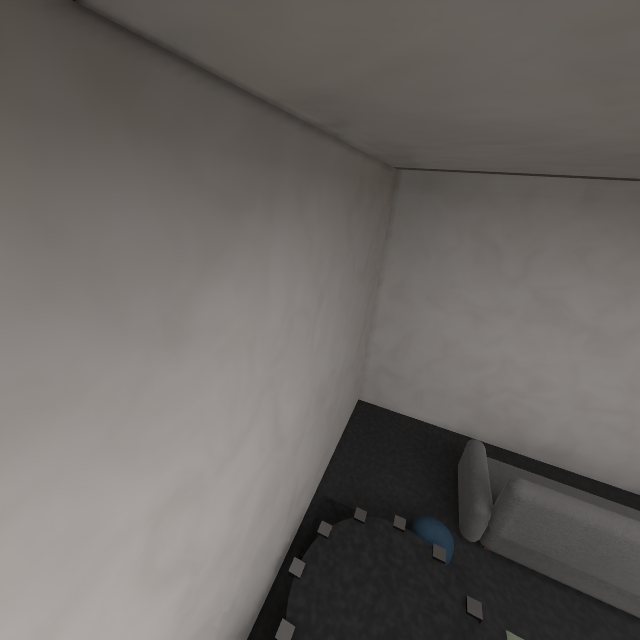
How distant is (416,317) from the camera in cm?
328.8

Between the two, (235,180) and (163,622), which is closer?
(235,180)

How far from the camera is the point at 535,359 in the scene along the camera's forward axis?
9.649 ft

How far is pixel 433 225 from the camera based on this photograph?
2.857 m

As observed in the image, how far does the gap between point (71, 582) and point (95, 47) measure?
1.049 metres

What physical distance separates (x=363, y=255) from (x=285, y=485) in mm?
1836

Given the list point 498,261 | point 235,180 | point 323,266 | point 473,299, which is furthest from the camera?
point 473,299

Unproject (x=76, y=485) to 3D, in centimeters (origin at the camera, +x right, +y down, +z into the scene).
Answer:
(-50.5, 34.3, 57.4)

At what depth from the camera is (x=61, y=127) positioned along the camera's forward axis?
425 mm

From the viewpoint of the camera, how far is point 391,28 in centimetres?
41.2

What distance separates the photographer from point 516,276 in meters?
2.733

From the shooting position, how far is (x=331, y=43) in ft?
1.535

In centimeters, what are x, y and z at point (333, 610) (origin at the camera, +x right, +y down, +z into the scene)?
(8.7, 187.5, 178.5)

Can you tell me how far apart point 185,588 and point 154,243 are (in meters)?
1.259

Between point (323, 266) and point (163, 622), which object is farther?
point (323, 266)

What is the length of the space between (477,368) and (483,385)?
23.5 cm

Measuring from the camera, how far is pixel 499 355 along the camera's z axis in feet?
10.077

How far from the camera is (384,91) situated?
671 millimetres

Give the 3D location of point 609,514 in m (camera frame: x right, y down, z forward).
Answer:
(1.988, 1.336, 1.900)

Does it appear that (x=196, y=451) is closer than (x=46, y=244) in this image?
No

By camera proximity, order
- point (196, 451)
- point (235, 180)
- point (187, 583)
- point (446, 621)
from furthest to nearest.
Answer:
point (446, 621) → point (187, 583) → point (196, 451) → point (235, 180)

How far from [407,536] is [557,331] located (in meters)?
2.392

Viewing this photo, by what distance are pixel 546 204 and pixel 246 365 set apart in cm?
292.3
